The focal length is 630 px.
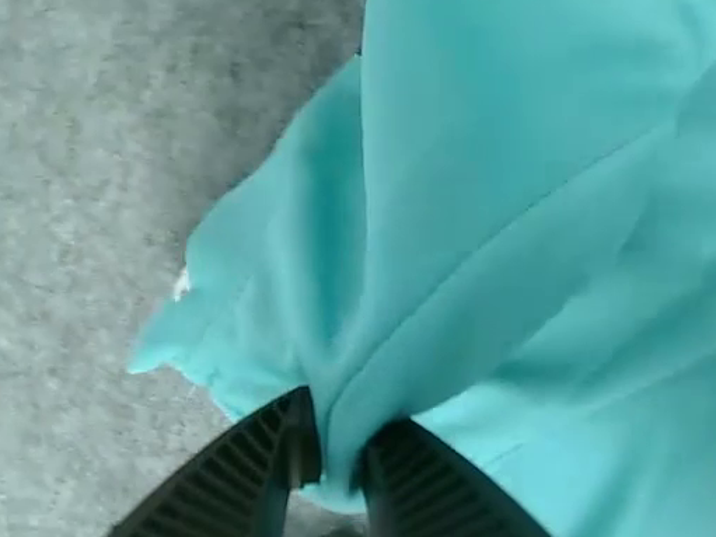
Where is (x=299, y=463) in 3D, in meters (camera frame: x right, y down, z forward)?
(-0.011, 0.037, 0.117)

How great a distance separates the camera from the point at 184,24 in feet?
0.744

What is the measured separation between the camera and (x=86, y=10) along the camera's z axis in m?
0.234

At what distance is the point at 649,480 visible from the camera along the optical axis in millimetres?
198

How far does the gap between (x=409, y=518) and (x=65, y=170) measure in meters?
0.208

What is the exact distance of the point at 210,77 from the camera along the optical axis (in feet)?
0.749

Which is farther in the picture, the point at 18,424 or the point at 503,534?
the point at 18,424

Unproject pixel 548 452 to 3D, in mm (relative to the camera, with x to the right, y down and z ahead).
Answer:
(61, 59, 200)

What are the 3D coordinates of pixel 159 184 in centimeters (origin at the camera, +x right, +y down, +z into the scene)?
(-7.5, -3.1, 24.0)

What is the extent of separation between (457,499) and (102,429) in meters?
0.212

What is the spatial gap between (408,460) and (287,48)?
0.159 metres

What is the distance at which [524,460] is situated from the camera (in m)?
0.202

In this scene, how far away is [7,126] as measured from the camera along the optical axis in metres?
0.249

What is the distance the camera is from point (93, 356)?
260 millimetres

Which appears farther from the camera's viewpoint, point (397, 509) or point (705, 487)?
point (705, 487)

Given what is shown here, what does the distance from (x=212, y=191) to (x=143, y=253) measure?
0.126 feet

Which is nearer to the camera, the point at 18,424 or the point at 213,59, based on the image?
the point at 213,59

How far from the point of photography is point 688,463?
19.7cm

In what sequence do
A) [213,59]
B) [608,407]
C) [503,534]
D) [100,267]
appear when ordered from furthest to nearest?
[100,267], [213,59], [608,407], [503,534]

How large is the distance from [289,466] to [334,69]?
146 millimetres

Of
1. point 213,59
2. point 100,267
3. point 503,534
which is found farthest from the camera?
point 100,267

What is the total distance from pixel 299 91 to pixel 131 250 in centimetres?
9.0

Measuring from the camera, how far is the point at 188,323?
220 millimetres
